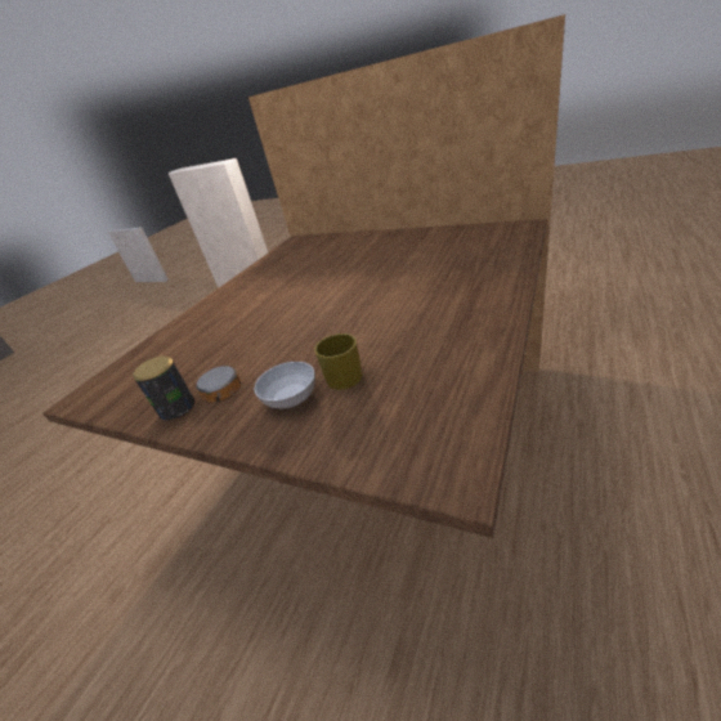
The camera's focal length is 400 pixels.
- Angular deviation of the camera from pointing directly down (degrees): 56
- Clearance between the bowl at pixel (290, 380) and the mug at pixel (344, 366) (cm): 1.3
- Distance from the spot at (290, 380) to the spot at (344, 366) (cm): 13.7
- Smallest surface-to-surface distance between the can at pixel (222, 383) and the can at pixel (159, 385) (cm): 1.4
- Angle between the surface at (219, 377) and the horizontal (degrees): 1
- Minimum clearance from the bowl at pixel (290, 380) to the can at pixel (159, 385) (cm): 15.0
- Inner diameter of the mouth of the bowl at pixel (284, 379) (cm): 11.3
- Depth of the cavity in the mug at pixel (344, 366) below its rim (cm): 7.5
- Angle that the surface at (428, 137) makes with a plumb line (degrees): 0
